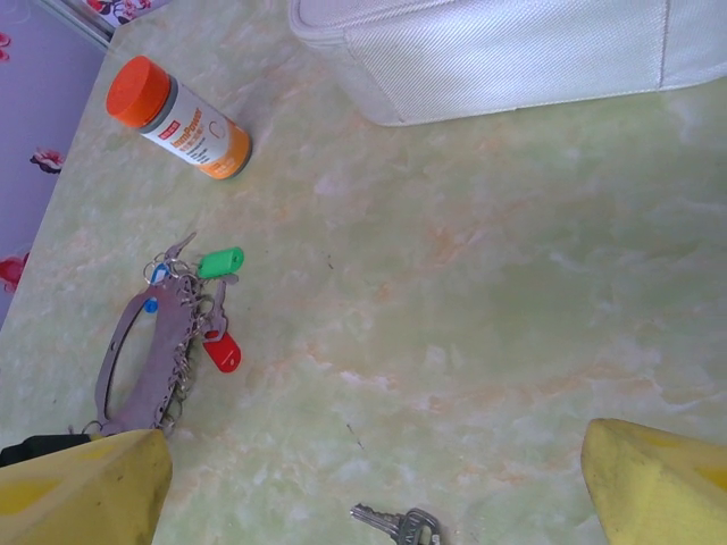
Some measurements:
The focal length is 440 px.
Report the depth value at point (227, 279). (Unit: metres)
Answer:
It's about 0.369 m away.
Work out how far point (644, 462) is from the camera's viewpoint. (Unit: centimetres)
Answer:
Close to 7.4 cm.
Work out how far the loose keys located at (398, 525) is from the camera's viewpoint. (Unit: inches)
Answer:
The depth is 9.4 in.
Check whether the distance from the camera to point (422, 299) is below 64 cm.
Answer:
Yes
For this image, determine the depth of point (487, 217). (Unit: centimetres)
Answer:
The camera is 26.9 cm from point (487, 217).
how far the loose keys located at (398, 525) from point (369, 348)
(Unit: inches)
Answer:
Best guess: 4.0 in.
